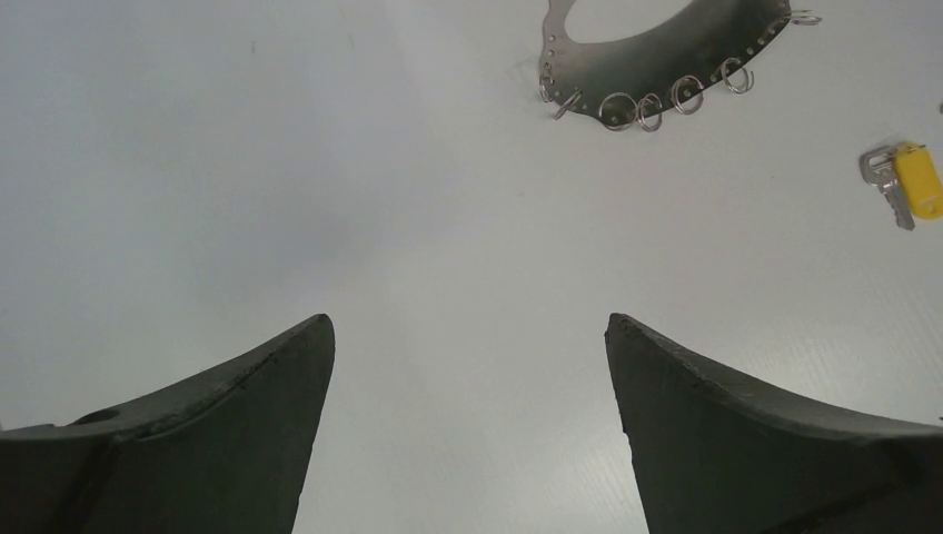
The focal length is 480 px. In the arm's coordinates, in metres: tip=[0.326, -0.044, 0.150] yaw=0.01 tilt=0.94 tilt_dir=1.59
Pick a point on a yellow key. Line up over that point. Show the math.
Yellow key: at (914, 169)
Going straight down, the gripper lands at: (476, 311)
Error right in the picture ≈ 0.270 m
Error up in the picture ≈ 0.085 m
Picture right, in the arm's axes = (cos(yaw), sin(yaw)) = (cos(0.01), sin(0.01)) = (1.000, 0.010)
Picture up, in the arm's axes = (-sin(yaw), cos(yaw)) = (-0.010, 1.000)
Move = error right * picture right + error up * picture up = 0.270 * (1.000, 0.010) + 0.085 * (-0.010, 1.000) = (0.269, 0.088) m
Goal = tip + move = (0.326, -0.044) + (0.269, 0.088) = (0.595, 0.044) m
Length of the move = sqrt(0.269^2 + 0.088^2) = 0.283 m
Already lined up (within 0.02 m)? 0.283 >= 0.02, so no
